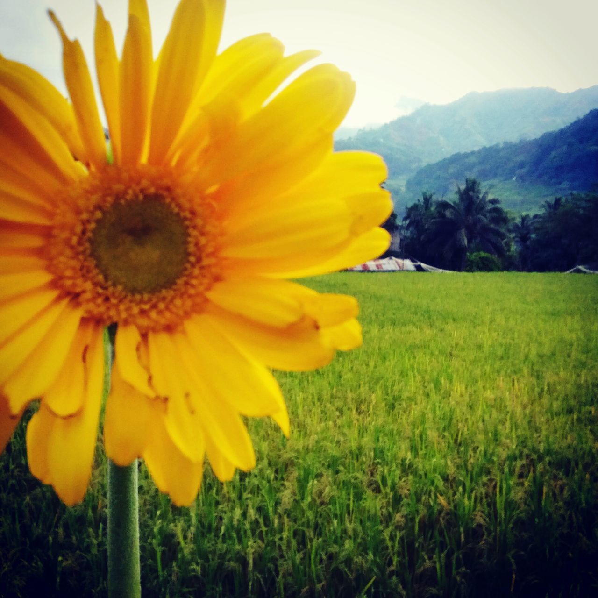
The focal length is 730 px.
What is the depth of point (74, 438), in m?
0.134
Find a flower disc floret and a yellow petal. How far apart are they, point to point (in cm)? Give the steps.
Flower disc floret: at (135, 247), depth ≈ 13.6 cm
Yellow petal: at (68, 435), depth ≈ 13.4 cm
Gap in the image plane ≈ 3.7 cm
Depth gap = 13.6 - 13.4 = 0.2 cm
Straight-line distance = sqrt(gap in the image plane^2 + depth gap^2) = sqrt(3.7^2 + 0.2^2) = 3.7 cm
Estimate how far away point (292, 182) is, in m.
0.135
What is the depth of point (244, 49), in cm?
13.5
